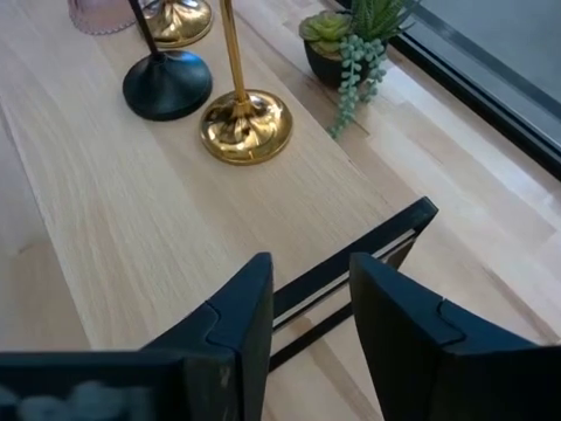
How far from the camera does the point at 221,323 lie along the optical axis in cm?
6.6

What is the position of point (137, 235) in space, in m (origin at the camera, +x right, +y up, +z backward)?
(-0.090, -0.016, -0.240)

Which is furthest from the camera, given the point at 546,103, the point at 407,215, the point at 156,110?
the point at 546,103

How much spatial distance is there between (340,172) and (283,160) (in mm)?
40

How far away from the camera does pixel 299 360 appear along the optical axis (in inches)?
13.31

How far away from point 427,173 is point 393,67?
0.17m

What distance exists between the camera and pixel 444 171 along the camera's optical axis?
1.394ft

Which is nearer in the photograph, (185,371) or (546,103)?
(185,371)

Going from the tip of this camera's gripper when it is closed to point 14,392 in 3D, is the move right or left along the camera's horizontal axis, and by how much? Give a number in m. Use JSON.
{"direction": "left", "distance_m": 0.035}

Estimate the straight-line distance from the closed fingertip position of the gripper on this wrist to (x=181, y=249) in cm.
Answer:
14.5

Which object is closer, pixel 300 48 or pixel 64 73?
pixel 64 73

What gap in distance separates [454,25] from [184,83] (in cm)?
190.9

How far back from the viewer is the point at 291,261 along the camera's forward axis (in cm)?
22.8

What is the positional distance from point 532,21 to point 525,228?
74.71 inches

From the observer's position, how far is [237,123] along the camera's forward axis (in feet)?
0.85

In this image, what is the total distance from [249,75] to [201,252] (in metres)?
0.15

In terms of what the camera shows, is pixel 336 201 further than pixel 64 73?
No

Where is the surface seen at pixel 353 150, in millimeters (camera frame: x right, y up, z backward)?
(85, 70, -444)

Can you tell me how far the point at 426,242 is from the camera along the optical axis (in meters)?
0.39

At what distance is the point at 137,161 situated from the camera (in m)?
0.27

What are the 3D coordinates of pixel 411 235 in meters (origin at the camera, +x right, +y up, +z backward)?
(0.080, -0.015, -0.231)

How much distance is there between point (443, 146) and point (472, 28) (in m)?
1.68

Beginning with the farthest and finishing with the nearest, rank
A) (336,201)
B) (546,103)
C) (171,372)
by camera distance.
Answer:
1. (546,103)
2. (336,201)
3. (171,372)

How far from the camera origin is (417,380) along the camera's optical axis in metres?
0.07

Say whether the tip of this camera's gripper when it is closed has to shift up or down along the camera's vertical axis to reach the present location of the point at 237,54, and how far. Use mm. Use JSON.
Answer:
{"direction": "up", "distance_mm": 109}

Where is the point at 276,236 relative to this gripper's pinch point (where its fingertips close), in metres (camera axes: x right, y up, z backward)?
(-0.014, 0.002, -0.127)

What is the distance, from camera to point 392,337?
78mm
